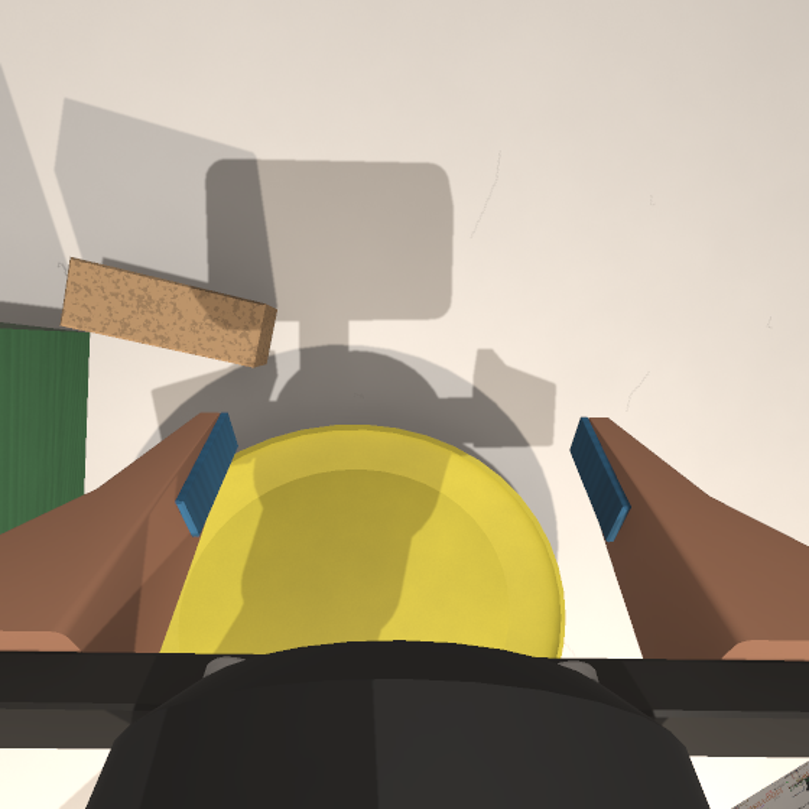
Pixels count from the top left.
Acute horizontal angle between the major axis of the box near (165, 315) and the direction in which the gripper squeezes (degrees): 12
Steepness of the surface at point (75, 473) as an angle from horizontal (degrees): 90
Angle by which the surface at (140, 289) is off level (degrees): 0
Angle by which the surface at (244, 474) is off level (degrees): 28
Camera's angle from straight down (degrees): 11
